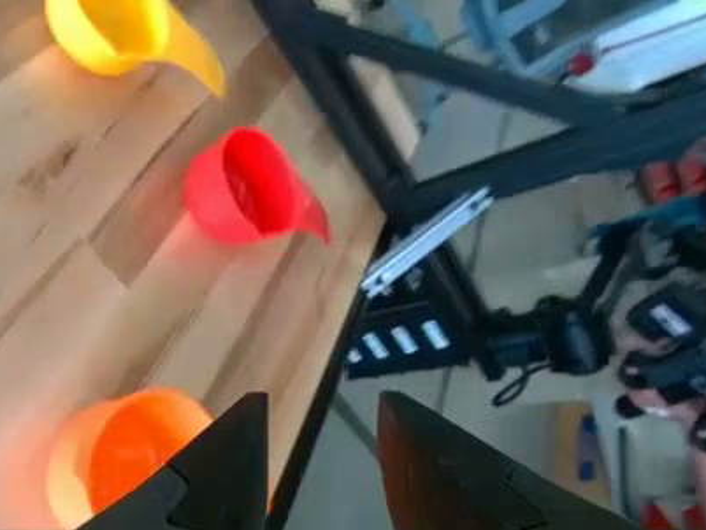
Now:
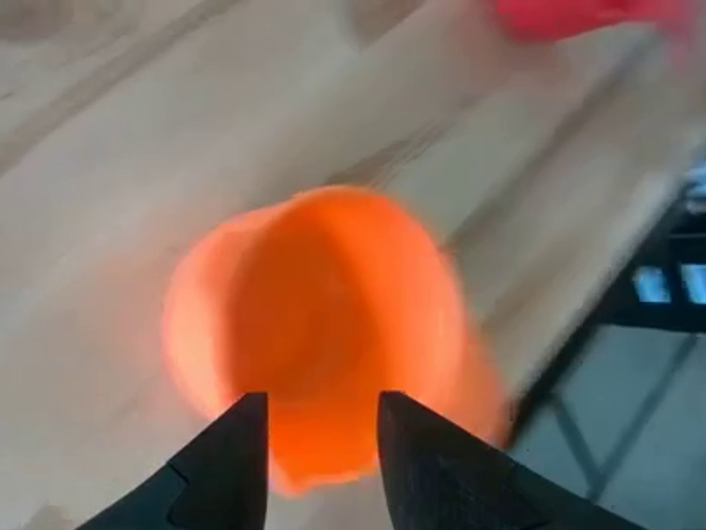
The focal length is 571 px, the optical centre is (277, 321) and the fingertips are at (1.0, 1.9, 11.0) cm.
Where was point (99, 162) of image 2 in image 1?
out of view
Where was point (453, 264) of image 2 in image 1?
[212, 412]
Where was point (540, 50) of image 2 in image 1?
[240, 247]
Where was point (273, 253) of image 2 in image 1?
[104, 433]
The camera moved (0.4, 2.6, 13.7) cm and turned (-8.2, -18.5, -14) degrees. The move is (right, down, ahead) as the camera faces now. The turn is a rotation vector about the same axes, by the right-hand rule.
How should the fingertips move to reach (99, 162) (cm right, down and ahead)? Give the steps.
Match in image 1: out of view, so can't triangulate
Estimated depth ≈ 17.7 cm
Right of the camera = (x - centre x) * depth / focal length = (99 - 277) * 17.7 / 571 = -5.5 cm
Down from the camera = (y - centre y) * depth / focal length = (162 - 321) * 17.7 / 571 = -4.9 cm
Offset = (right, down, depth) - fingertips = (-5.5, -4.9, 17.7) - (1.0, 1.9, 11.0) = (-6.5, -6.8, 6.7) cm
Would closing now pinch that exact spot? no
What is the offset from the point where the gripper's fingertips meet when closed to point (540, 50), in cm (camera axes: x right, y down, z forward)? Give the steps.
Match in image 1: (240, 247)
Lens distortion: small
Without the rotation = (240, 247) rotated by (8.2, 18.5, 14) degrees = (459, 174)
Disparity in y = 174 - 50 = 124 px
Pixels from centre = 174 - 321 = -147 px
Depth = (focal length * move down - pixels from centre * move ahead) / disparity = (571 * 2.6 - (-147) * 13.7) / 124 = (1484.6 - (-2013.9)) / 124 = 3498.5 / 124 = 28.2 cm
Right of the camera ≈ 13.1 cm
Down from the camera ≈ -13.5 cm
Offset = (right, down, depth) - fingertips = (13.1, -13.5, 28.2) - (1.0, 1.9, 11.0) = (12.1, -15.4, 17.2) cm
Would closing now pinch that exact spot? no
